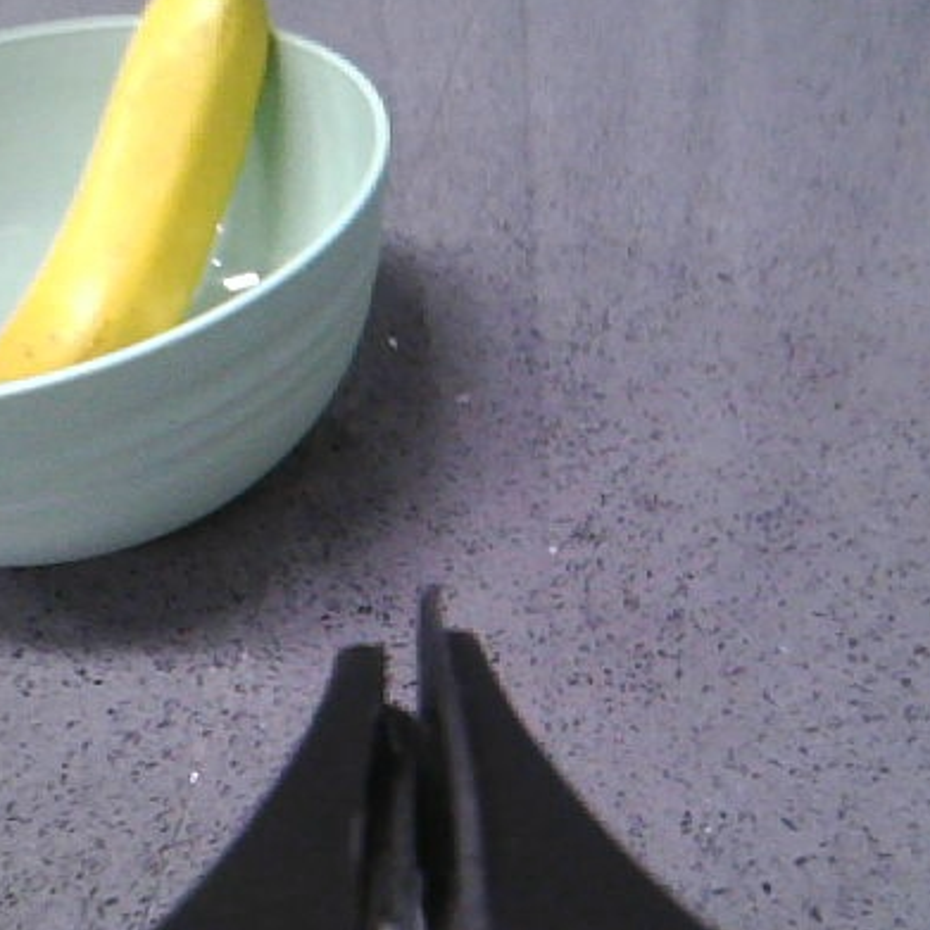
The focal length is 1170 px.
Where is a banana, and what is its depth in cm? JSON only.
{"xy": [120, 277], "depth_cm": 34.0}
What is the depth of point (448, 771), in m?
0.09
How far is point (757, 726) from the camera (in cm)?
27.0
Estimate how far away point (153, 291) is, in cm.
34.5
